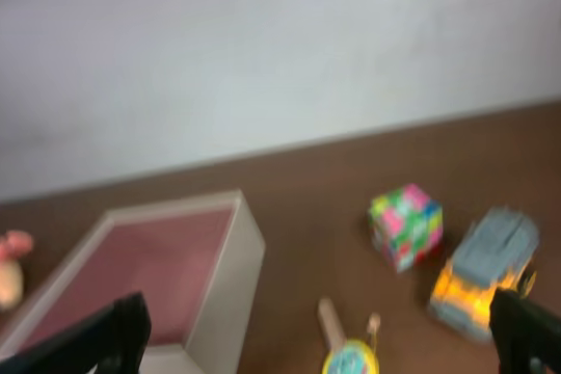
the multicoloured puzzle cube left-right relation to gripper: Right.
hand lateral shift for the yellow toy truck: Right by 6 inches.
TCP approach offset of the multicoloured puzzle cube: 9 inches.
